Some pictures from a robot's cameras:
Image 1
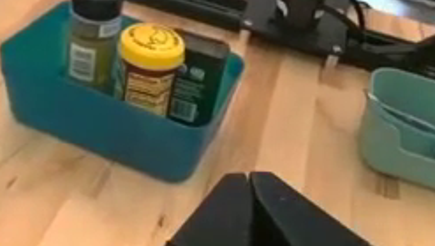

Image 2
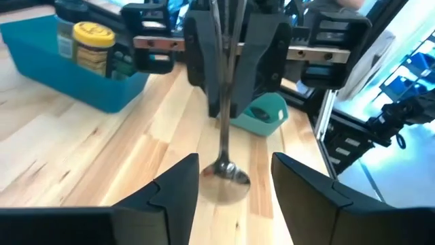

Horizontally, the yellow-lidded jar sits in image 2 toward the left.
